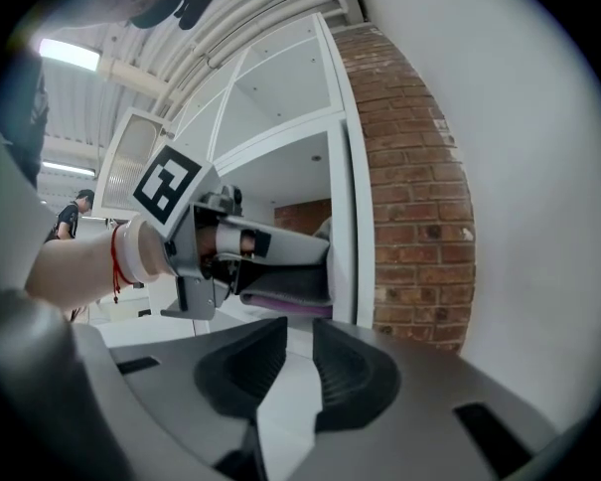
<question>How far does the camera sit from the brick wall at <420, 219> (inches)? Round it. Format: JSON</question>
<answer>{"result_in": 14}</answer>
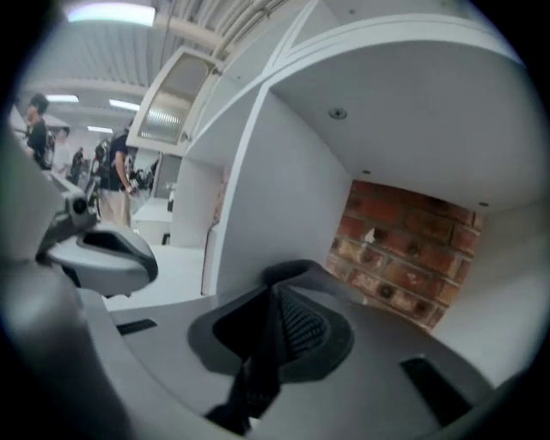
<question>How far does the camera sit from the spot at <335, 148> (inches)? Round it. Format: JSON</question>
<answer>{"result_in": 5}</answer>
